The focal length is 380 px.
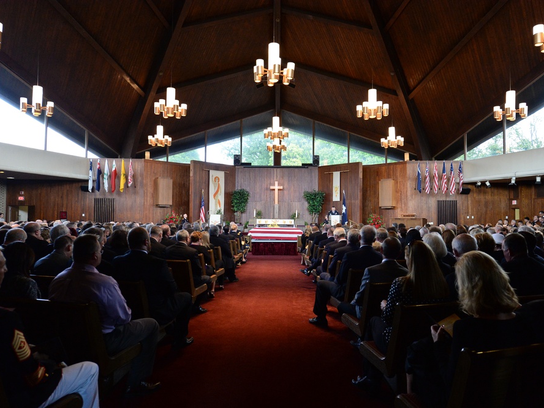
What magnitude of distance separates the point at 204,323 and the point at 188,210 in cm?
1210

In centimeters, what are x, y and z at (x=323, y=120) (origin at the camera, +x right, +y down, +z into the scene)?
(239, -385, 1727)

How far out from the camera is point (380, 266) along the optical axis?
9.77 feet

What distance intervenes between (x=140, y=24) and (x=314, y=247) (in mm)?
8637

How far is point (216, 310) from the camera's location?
4.88 m

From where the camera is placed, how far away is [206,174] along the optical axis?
53.4 feet

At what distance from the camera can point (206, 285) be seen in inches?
184

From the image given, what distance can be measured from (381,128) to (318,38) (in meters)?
4.66

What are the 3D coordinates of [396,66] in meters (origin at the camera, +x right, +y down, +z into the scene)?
(4.10, -4.52, 12.24)

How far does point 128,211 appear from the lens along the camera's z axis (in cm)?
1453

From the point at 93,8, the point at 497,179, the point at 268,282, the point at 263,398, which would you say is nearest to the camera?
the point at 263,398

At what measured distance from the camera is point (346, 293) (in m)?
3.60

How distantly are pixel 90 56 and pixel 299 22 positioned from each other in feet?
22.1

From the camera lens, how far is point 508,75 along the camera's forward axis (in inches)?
422

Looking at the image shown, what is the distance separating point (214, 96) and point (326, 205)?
6710 millimetres

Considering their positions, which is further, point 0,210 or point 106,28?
point 0,210

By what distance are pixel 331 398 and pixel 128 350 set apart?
1.37 metres

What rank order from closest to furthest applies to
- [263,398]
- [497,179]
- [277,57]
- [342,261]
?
[263,398] < [342,261] < [277,57] < [497,179]

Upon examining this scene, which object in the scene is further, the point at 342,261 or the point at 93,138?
the point at 93,138

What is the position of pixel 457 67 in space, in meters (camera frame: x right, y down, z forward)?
(5.62, -4.12, 11.19)

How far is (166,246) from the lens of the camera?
16.6 ft

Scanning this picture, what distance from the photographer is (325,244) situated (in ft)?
21.9

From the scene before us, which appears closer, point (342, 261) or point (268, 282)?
point (342, 261)
